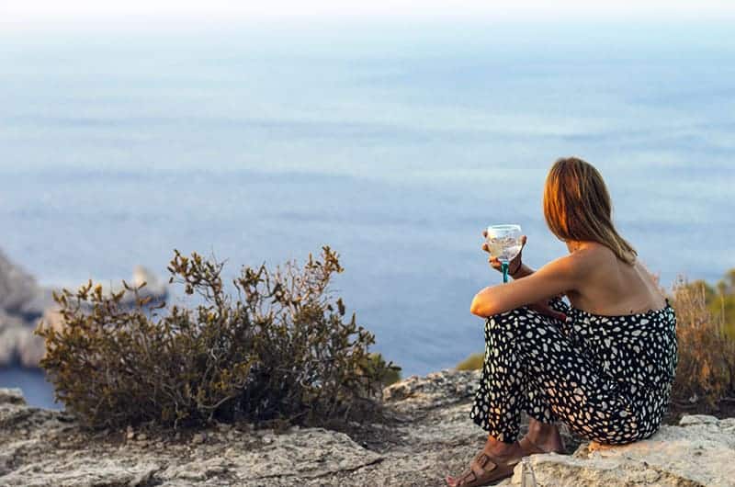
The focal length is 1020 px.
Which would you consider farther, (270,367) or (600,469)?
(270,367)

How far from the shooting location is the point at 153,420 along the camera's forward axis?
5.05 metres

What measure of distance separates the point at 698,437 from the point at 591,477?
576 mm

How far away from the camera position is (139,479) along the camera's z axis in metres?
4.29

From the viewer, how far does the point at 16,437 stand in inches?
207

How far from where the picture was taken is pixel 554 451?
3984mm

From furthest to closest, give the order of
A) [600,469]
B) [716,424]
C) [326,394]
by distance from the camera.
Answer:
[326,394] → [716,424] → [600,469]

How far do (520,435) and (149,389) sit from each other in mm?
1837

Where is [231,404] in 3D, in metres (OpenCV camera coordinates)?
(-0.68, 0.81, 5.08)

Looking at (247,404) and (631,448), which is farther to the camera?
(247,404)

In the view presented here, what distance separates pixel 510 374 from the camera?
373 centimetres

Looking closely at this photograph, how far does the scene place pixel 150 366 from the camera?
16.4ft

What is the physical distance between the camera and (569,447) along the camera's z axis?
14.7 feet

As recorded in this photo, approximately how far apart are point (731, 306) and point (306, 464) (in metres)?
7.73

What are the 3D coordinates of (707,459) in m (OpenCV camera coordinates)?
(1.21, 0.77, 3.61)

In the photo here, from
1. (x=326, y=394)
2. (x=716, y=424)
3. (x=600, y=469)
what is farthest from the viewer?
(x=326, y=394)

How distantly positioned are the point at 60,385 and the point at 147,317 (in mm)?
571

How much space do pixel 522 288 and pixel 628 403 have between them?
0.58m

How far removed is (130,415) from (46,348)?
56cm

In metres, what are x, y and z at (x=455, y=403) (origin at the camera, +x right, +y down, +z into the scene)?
(0.50, 0.92, 5.84)

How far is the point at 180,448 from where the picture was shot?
190 inches

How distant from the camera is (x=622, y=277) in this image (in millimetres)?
3703
